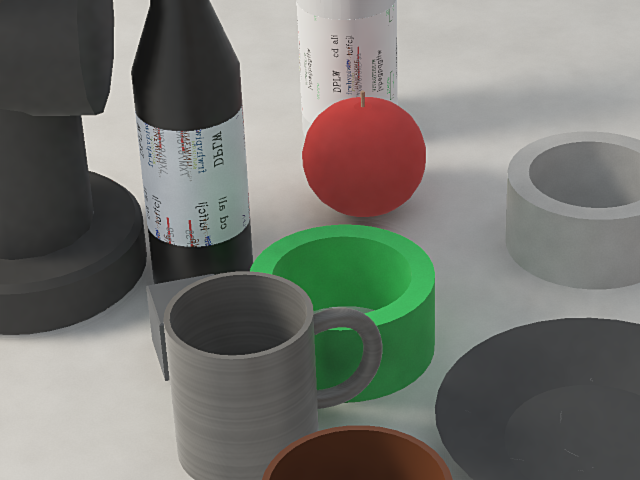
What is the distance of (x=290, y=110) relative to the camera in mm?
1158

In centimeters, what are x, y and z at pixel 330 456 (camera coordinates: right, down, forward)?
(0.4, 9.2, 71.0)

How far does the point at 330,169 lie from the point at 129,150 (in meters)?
0.18

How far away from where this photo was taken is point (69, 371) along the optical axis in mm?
917

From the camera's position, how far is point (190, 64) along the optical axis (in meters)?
0.89

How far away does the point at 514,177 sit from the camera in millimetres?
981

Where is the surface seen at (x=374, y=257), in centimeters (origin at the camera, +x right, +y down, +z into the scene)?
(3.1, 1.0, 93.6)

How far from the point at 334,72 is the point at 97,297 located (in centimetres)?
23.3

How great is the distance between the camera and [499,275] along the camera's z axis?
981mm

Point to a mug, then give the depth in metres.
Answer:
[254,389], 0.794 metres

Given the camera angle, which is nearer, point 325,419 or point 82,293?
point 325,419

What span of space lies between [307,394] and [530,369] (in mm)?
137

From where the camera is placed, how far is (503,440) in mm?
850

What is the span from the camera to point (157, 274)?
972 mm

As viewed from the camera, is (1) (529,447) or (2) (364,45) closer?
(1) (529,447)

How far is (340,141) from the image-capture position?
1.00 meters

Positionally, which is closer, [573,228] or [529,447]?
[529,447]

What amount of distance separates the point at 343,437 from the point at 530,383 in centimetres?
20.3
